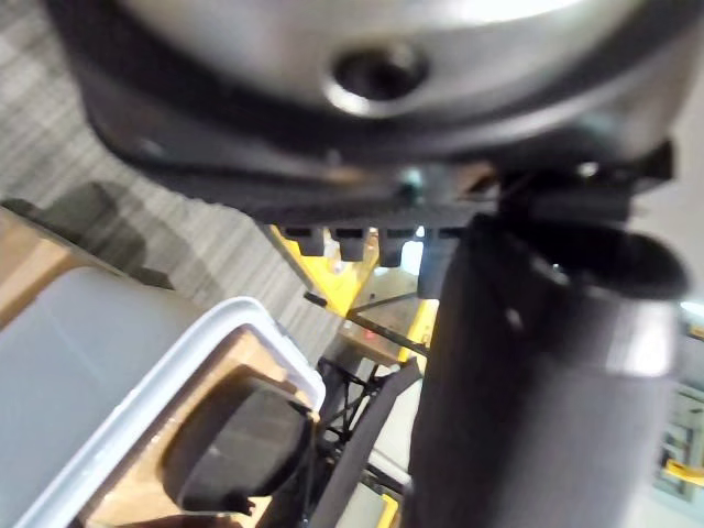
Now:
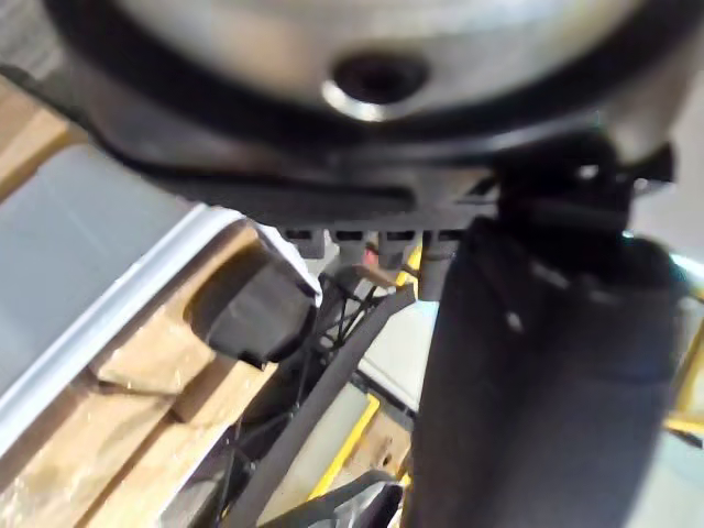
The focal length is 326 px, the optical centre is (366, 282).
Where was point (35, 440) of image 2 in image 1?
out of view
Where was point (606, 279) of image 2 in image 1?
on the gripper
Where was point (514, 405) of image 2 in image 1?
on the gripper
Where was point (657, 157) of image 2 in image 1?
on the gripper
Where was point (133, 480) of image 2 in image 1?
out of view
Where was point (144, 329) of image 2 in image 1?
[138, 456]
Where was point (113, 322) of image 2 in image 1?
[107, 453]
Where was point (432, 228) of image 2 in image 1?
on the gripper
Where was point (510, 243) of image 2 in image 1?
on the gripper
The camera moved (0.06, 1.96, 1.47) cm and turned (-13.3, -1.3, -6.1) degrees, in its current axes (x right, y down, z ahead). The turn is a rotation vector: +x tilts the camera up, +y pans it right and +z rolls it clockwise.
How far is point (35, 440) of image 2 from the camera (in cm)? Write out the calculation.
Match in image 1: out of view, so can't triangulate
Depth by eye ≈ 31.1 cm
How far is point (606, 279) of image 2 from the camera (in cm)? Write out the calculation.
Match in image 1: it moves with the camera, so can't triangulate
Depth by eye ≈ 4.2 cm
